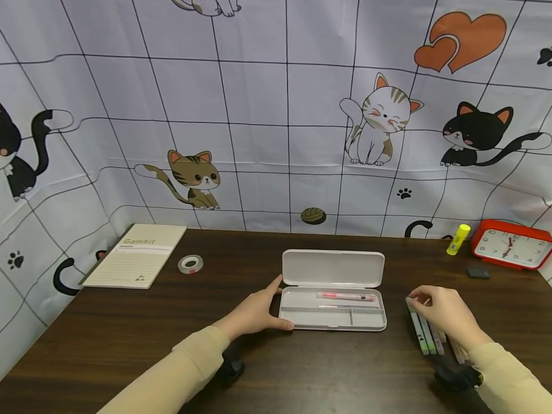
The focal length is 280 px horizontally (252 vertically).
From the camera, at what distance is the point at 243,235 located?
73.2 centimetres

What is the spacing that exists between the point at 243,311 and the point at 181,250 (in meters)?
0.301

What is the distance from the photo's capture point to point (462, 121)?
474 mm

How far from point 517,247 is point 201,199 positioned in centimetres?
75.0

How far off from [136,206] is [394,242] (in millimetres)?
670

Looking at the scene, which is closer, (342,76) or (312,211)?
(342,76)

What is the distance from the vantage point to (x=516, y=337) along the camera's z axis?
1.423 ft

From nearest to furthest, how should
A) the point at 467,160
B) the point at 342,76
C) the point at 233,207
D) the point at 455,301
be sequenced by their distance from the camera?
the point at 455,301
the point at 342,76
the point at 467,160
the point at 233,207

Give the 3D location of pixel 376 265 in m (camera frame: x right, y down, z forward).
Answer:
(0.200, 0.130, 0.527)

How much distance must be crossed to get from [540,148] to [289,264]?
528mm

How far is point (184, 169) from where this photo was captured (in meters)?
0.650

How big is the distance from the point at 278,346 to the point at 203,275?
24.1 centimetres

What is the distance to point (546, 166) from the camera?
1.516ft

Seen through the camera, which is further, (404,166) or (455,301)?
(404,166)

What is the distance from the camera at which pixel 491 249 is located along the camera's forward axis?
59.4 cm

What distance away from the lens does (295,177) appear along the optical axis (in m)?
0.628

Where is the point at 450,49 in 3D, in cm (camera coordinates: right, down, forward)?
(27.4, -27.6, 40.4)

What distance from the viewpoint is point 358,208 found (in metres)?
0.652

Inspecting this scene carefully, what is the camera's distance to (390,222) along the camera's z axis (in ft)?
2.195

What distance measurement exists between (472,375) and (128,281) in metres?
0.649

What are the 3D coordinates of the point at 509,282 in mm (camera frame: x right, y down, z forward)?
(508, 184, 539)

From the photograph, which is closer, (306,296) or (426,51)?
(426,51)

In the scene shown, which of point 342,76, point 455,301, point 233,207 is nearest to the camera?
point 455,301
